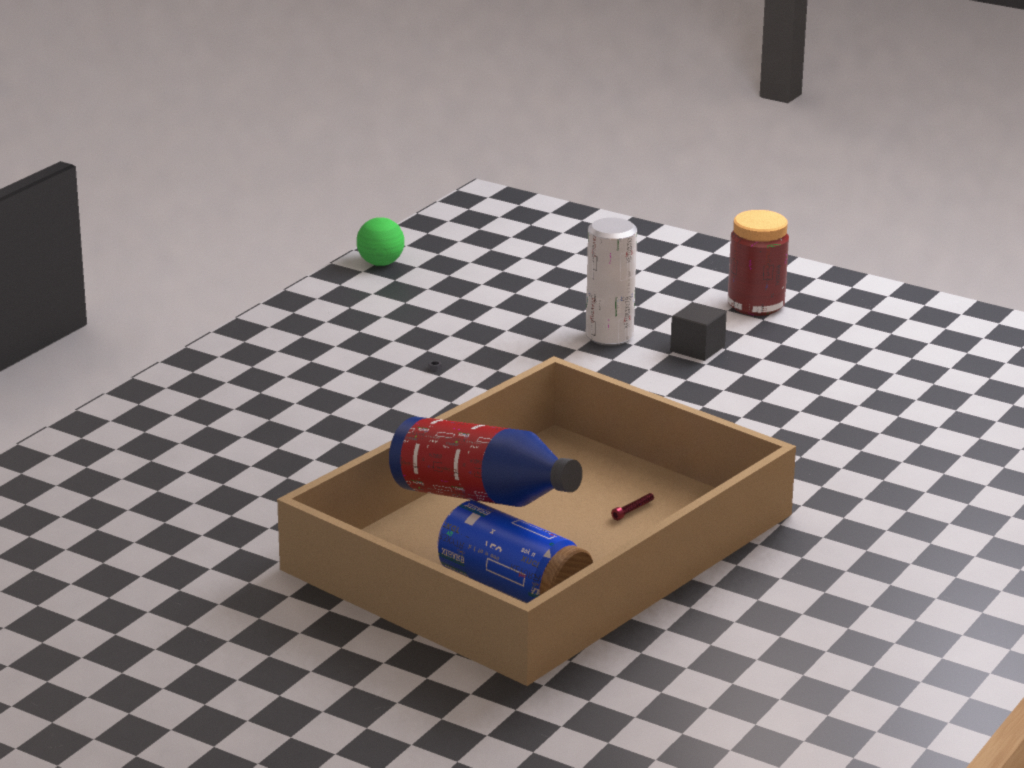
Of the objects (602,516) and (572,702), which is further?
(602,516)

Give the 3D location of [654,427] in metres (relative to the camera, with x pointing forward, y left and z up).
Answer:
(2.559, -0.142, -0.043)

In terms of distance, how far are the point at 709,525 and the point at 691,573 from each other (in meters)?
0.047

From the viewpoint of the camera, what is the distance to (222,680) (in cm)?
222.1

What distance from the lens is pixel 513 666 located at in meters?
2.220

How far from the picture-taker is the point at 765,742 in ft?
7.032

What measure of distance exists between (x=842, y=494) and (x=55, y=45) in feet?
11.309

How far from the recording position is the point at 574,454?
2.593 meters

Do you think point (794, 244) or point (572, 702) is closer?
point (572, 702)

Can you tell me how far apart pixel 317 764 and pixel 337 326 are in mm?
847

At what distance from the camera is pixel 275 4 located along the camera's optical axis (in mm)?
5866

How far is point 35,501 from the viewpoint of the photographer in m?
2.502

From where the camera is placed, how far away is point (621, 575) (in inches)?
89.87

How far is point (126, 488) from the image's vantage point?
8.292 ft

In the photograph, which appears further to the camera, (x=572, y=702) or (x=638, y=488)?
(x=638, y=488)

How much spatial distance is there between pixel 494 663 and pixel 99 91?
3.328 meters

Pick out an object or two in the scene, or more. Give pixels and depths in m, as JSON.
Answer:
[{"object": "bottle", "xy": [478, 462], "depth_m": 2.324}]

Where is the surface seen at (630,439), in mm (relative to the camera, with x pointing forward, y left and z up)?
(2586, -119, -56)
